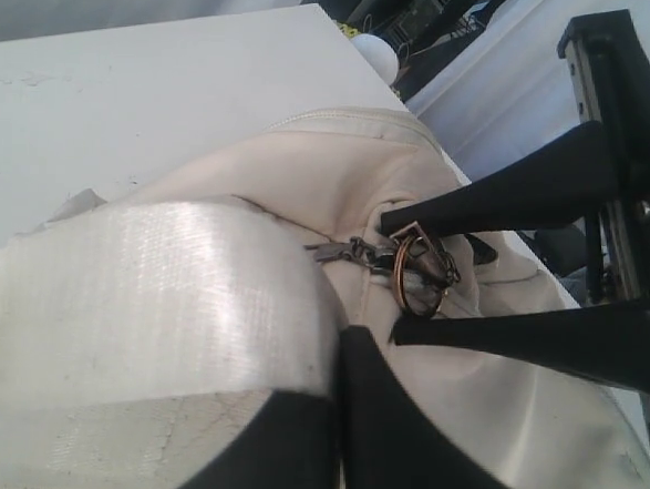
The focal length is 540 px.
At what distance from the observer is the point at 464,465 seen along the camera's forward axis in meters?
0.069

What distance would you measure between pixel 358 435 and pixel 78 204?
1.063 feet

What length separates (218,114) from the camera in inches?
19.76

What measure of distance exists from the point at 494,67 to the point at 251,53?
2.017 m

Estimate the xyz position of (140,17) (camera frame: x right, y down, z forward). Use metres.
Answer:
(-0.214, -0.263, 0.628)

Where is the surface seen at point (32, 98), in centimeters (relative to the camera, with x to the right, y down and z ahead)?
(-20.9, -10.5, 39.1)

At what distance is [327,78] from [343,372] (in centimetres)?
62.6

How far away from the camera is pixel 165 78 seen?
1.610 ft

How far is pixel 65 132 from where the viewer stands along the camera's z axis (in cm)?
38.9

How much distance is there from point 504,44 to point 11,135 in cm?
230.7

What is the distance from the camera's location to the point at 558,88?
7.260 feet

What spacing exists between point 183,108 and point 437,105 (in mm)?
2271

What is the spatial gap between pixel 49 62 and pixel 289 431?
434 mm

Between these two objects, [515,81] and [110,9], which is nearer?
[110,9]

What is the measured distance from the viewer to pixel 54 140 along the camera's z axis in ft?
1.245

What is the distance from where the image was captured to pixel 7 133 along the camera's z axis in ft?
1.184

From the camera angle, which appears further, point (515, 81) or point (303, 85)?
point (515, 81)

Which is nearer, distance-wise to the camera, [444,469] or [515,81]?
[444,469]

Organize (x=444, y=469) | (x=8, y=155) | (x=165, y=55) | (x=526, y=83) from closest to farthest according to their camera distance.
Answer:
(x=444, y=469)
(x=8, y=155)
(x=165, y=55)
(x=526, y=83)

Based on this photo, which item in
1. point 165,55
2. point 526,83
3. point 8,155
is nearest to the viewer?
point 8,155

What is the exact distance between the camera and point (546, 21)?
85.85 inches

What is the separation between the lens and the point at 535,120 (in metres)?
2.309

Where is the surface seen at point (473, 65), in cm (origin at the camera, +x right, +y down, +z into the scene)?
(66.3, -79.7, 240.7)
